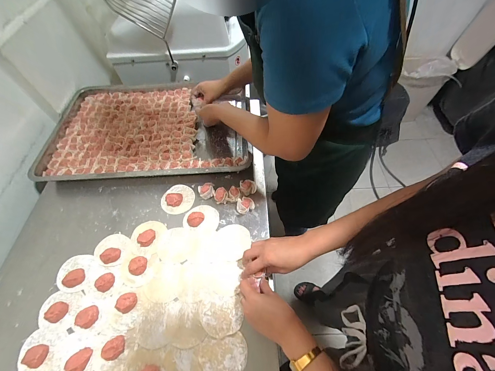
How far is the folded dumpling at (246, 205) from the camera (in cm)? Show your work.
Edges: (236, 206), (254, 206)
Actual size ≈ 4.5 cm
Size in pixels = 254 - 236 = 18 px
Focal length ≈ 220 px
Distance from the camera = focal length × actual size / size in pixels = 220 × 4.5 / 18 = 55.0 cm
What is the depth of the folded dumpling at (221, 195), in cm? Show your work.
Edges: (220, 187), (220, 203)
Actual size ≈ 4.2 cm
Size in pixels = 203 - 187 = 16 px
Distance from the camera = focal length × actual size / size in pixels = 220 × 4.2 / 16 = 57.8 cm
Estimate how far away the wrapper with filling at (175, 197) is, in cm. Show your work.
Edges: (160, 199), (194, 199)
Actual size ≈ 8.7 cm
Size in pixels = 194 - 160 = 34 px
Distance from the camera = focal length × actual size / size in pixels = 220 × 8.7 / 34 = 56.3 cm
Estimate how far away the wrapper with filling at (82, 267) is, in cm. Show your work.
Edges: (92, 255), (60, 290)
Actual size ≈ 10.3 cm
Size in pixels = √((92 - 60)² + (290 - 255)²) = 47 px
Distance from the camera = focal length × actual size / size in pixels = 220 × 10.3 / 47 = 48.2 cm
